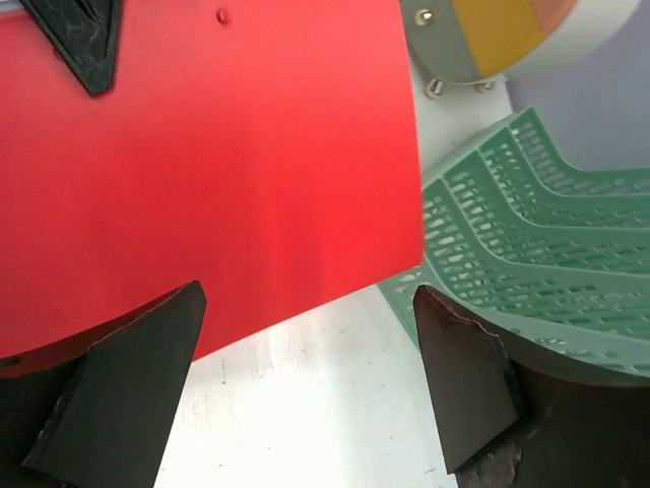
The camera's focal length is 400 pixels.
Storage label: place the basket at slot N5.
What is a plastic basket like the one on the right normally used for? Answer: Holding and organising small items
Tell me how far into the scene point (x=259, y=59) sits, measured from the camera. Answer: 9.1 in
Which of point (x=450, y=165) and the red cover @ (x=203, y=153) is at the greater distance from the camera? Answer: Point (x=450, y=165)
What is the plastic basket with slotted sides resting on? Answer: It is resting on the white surface.
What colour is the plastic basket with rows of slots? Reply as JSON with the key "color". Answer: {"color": "green"}
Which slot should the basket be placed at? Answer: Slot N5
